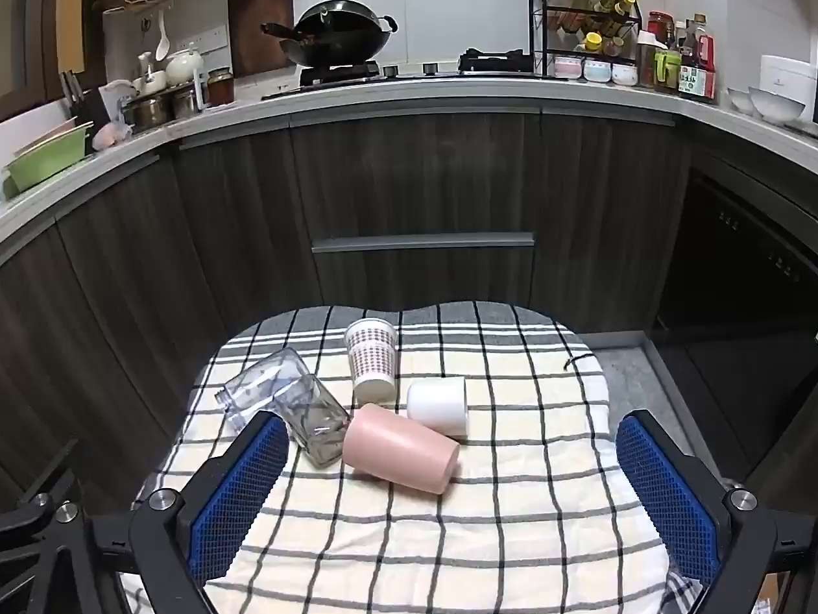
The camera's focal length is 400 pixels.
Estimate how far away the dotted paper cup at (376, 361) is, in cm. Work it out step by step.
True size ≈ 6.1 cm
Endpoints: (348, 362), (395, 361)
Size in pixels = √((395 − 348)² + (362 − 361)²) = 47 px
Distance from the camera = focal length × true size ÷ size in pixels = 400 × 6.1 ÷ 47 = 51.9 cm
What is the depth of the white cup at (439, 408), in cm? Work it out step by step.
True size ≈ 6.8 cm
Endpoints: (405, 408), (467, 408)
Size in pixels = 467 − 405 = 62 px
Distance from the camera = focal length × true size ÷ size in pixels = 400 × 6.8 ÷ 62 = 43.9 cm
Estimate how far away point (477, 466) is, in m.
0.419
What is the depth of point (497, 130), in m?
0.868
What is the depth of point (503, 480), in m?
0.400
